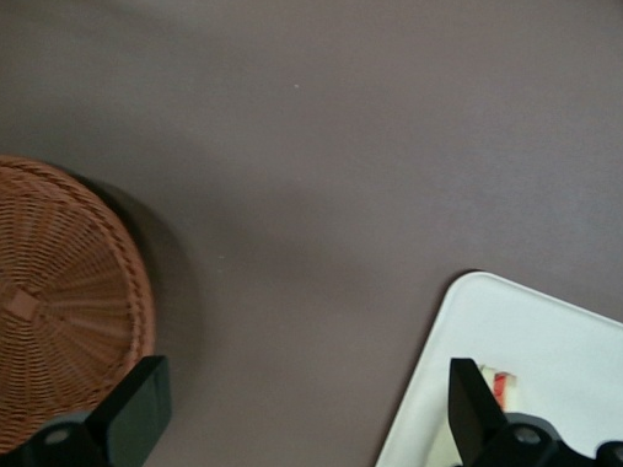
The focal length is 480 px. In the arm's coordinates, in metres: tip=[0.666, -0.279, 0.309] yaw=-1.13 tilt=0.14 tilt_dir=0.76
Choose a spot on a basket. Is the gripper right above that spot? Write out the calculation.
Basket: pixel (37, 290)
Spot straight below the gripper: (348, 252)
Error right in the picture ≈ -0.306 m
Error up in the picture ≈ -0.035 m
Picture right, in the arm's axes = (cos(yaw), sin(yaw)) = (cos(-1.13), sin(-1.13)) = (0.427, -0.904)
Picture up, in the arm's axes = (-sin(yaw), cos(yaw)) = (0.904, 0.427)
Move = error right × picture right + error up × picture up = -0.306 × (0.427, -0.904) + (-0.035) × (0.904, 0.427) = (-0.162, 0.262) m
Goal = tip + move = (0.666, -0.279) + (-0.162, 0.262) = (0.504, -0.017) m
Distance to move = √((-0.162)² + 0.262²) = 0.308 m
Lined up (within 0.02 m)? 0.308 ≥ 0.02, so no
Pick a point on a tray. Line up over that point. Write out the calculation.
Tray: pixel (591, 370)
Spot straight below the gripper: (348, 252)
Error right in the picture ≈ 0.238 m
Error up in the picture ≈ -0.118 m
Picture right, in the arm's axes = (cos(yaw), sin(yaw)) = (cos(-1.13), sin(-1.13)) = (0.427, -0.904)
Picture up, in the arm's axes = (-sin(yaw), cos(yaw)) = (0.904, 0.427)
Move = error right × picture right + error up × picture up = 0.238 × (0.427, -0.904) + (-0.118) × (0.904, 0.427) = (-0.005, -0.266) m
Goal = tip + move = (0.666, -0.279) + (-0.005, -0.266) = (0.661, -0.545) m
Distance to move = √((-0.005)² + (-0.266)²) = 0.266 m
Lined up to begin with (within 0.02 m)? 0.266 ≥ 0.02, so no
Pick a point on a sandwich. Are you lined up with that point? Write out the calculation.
Sandwich: pixel (500, 381)
Spot straight below the gripper: (348, 252)
Error right in the picture ≈ 0.147 m
Error up in the picture ≈ -0.126 m
Picture right, in the arm's axes = (cos(yaw), sin(yaw)) = (cos(-1.13), sin(-1.13)) = (0.427, -0.904)
Picture up, in the arm's axes = (-sin(yaw), cos(yaw)) = (0.904, 0.427)
Move = error right × picture right + error up × picture up = 0.147 × (0.427, -0.904) + (-0.126) × (0.904, 0.427) = (-0.051, -0.187) m
Goal = tip + move = (0.666, -0.279) + (-0.051, -0.187) = (0.615, -0.466) m
Distance to move = √((-0.051)² + (-0.187)²) = 0.194 m
Lined up (within 0.02 m)? 0.194 ≥ 0.02, so no
